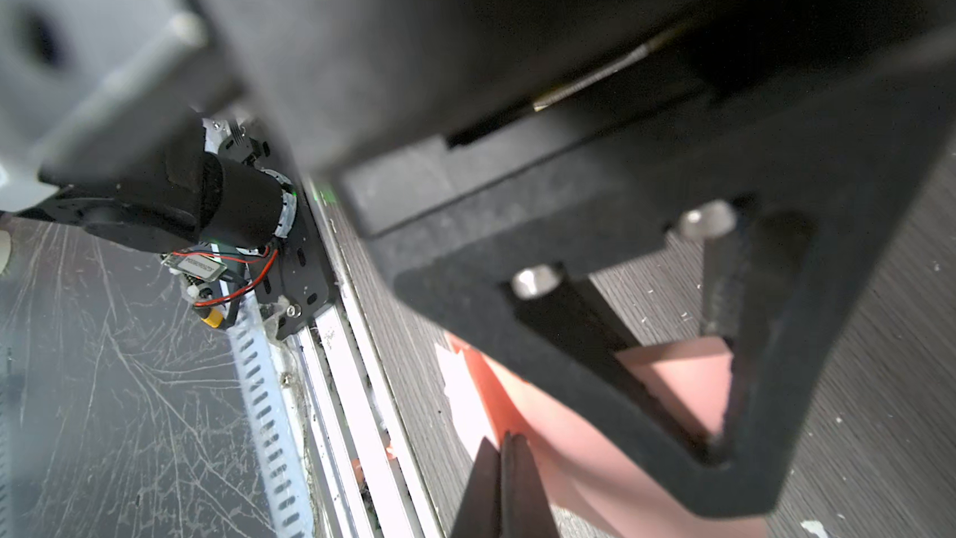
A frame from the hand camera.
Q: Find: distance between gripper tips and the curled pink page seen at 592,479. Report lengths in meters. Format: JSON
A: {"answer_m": 0.020}
